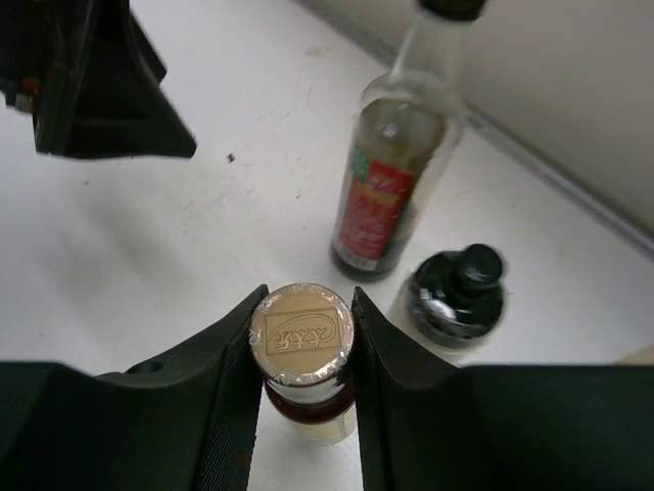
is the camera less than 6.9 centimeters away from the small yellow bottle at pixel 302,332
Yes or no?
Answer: No.
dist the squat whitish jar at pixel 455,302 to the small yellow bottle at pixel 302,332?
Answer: Looks like 15.0 centimeters.
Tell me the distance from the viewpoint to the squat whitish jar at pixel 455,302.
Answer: It's roughly 22.9 centimeters from the lens.
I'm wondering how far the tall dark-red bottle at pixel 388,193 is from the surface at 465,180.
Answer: 21.8 centimeters or so.
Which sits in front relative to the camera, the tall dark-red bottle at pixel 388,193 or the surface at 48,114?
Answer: I'd say the surface at 48,114.
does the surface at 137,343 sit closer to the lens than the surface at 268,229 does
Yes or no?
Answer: Yes.
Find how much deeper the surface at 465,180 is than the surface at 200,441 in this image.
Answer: Close to 36.2 centimeters.
